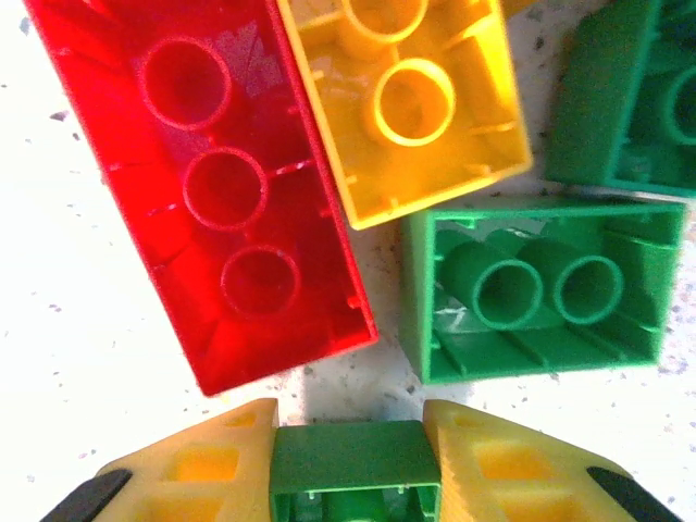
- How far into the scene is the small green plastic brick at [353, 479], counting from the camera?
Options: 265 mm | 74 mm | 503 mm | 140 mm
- 74 mm
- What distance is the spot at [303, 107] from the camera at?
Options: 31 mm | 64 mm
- 64 mm
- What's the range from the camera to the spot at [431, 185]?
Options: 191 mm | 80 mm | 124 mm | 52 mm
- 80 mm
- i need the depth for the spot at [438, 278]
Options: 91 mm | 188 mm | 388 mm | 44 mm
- 91 mm
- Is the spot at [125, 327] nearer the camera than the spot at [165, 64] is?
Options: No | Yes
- No
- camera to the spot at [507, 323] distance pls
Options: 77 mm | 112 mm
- 77 mm
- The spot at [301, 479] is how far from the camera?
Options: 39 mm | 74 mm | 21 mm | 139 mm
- 74 mm
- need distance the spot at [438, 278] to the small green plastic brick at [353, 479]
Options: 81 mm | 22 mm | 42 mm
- 42 mm
